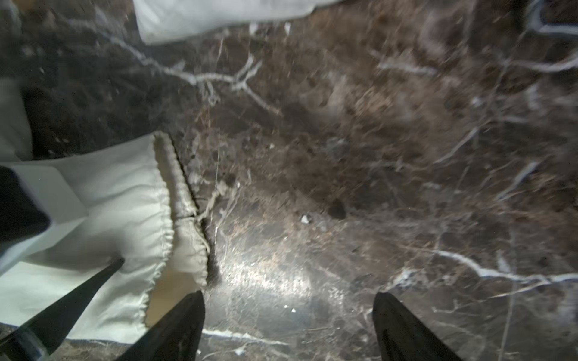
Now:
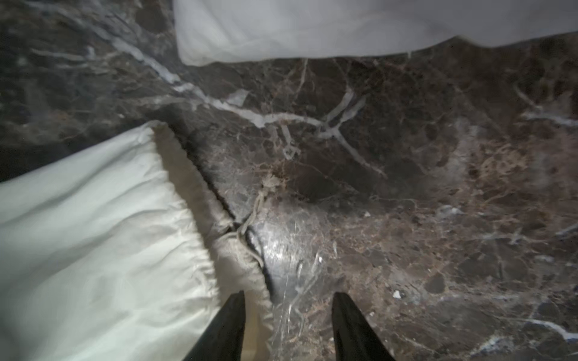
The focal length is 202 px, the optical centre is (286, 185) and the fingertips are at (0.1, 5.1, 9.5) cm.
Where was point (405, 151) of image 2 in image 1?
[294, 96]
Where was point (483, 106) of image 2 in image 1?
[347, 61]
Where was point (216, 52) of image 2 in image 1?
[159, 31]
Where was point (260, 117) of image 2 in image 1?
[193, 77]
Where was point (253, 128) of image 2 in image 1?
[189, 85]
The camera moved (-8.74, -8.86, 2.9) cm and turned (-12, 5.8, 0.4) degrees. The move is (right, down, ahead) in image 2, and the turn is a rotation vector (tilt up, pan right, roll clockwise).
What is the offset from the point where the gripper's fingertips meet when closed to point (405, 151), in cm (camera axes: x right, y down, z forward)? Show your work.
In image 1: (294, 96)
Lens distortion: small
With the camera's turn undone = (294, 96) rotated by (12, -5.8, -0.4) degrees = (272, 39)
Parallax in x = 272 - 405 = -133 px
Pixels from centre = 272 - 286 = -14 px
Depth = (focal length × move right - pixels from centre × move ahead) / parallax = (202 × (-8.74) - (-14) × 2.9) / (-133) = (-1765.48 - (-40.6)) / (-133) = -1724.88 / (-133) = 13.0 cm
Right of the camera ≈ 7.6 cm
Down from the camera ≈ -2.0 cm
Offset = (right, down, depth) - fingertips = (7.6, -2.0, 13.0) - (0.1, 5.1, 9.5) = (7.5, -7.1, 3.5) cm
Would closing now pinch that exact spot? no
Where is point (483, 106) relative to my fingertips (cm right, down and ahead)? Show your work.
In image 1: (347, 61)
Lens distortion: small
With the camera's turn undone = (347, 61) rotated by (12, -5.8, -0.4) degrees = (333, -3)
Parallax in x = 333 - 483 = -150 px
Pixels from centre = 333 - 286 = 47 px
Depth = (focal length × move right - pixels from centre × move ahead) / parallax = (202 × (-8.74) - 47 × 2.9) / (-150) = (-1765.48 - 136.3) / (-150) = -1901.78 / (-150) = 12.7 cm
Right of the camera ≈ 12.4 cm
Down from the camera ≈ -4.7 cm
Offset = (right, down, depth) - fingertips = (12.4, -4.7, 12.7) - (0.1, 5.1, 9.5) = (12.3, -9.8, 3.2) cm
Would closing now pinch that exact spot? no
